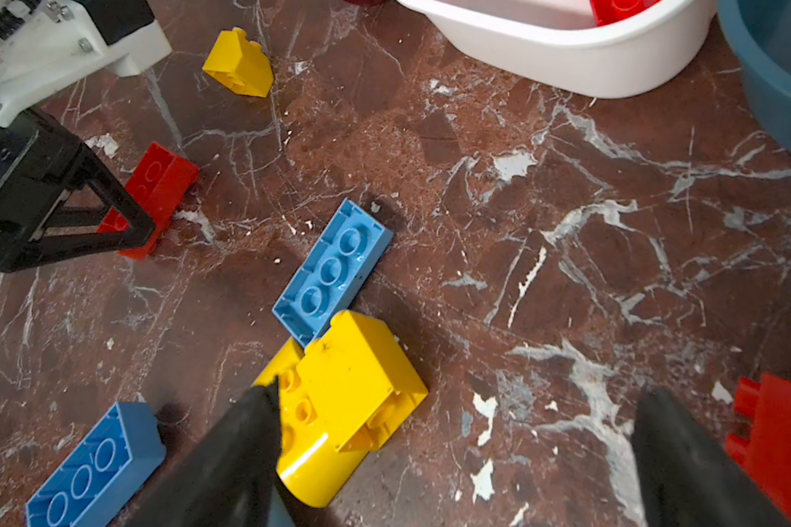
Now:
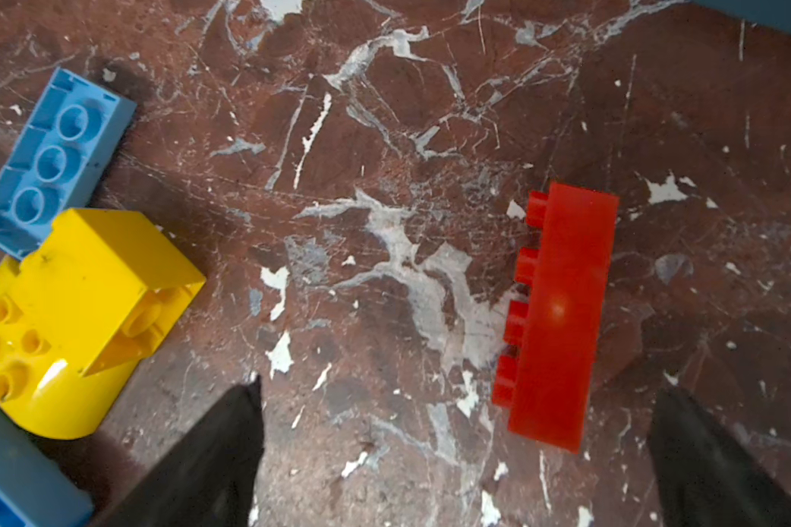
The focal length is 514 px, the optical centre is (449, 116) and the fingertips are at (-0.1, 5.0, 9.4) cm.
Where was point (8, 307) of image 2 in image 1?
[290, 379]
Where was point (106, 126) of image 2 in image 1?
[372, 248]
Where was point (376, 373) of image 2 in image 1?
out of view
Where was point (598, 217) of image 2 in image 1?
out of view
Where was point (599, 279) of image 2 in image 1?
out of view
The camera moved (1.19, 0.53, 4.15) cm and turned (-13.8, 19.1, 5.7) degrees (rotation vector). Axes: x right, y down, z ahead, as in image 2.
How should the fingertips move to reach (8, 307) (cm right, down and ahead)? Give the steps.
In image 1: (290, 379)
Lens distortion: small
Corrected for the turn = (290, 379) rotated by (13.8, -19.1, -5.7) degrees = (125, 289)
Disparity in x = 125 - 8 = 117 px
Pixels from centre = 125 - 449 = -324 px
Depth = (focal length * move right - pixels from centre * move ahead) / disparity = (514 * 1.19 - (-324) * 4.15) / 117 = (611.66 - (-1344.6)) / 117 = 1956.26 / 117 = 16.7 cm
Right of the camera: about -14.3 cm
Down from the camera: about 5.8 cm
From the fingertips = (right, down, depth) - fingertips = (-14.3, 5.8, 16.7) - (-0.1, 5.0, 9.4) = (-14.2, 0.8, 7.3) cm
Would the fingertips close on that exact spot? no
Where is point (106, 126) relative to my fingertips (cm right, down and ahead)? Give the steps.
In image 1: (372, 248)
Lens distortion: small
Corrected for the turn = (372, 248) rotated by (13.8, -19.1, -5.7) degrees = (195, 144)
Disparity in x = 195 - 106 = 89 px
Pixels from centre = 195 - 449 = -254 px
Depth = (focal length * move right - pixels from centre * move ahead) / disparity = (514 * 1.19 - (-254) * 4.15) / 89 = (611.66 - (-1054.1)) / 89 = 1665.76 / 89 = 18.7 cm
Right of the camera = (x - centre x) * depth / focal length = (106 - 449) * 18.7 / 514 = -12.5 cm
Down from the camera = (y - centre y) * depth / focal length = (126 - 116) * 18.7 / 514 = 0.4 cm
From the fingertips = (right, down, depth) - fingertips = (-12.5, 0.4, 18.7) - (-0.1, 5.0, 9.4) = (-12.4, -4.6, 9.3) cm
Would the fingertips close on that exact spot? no
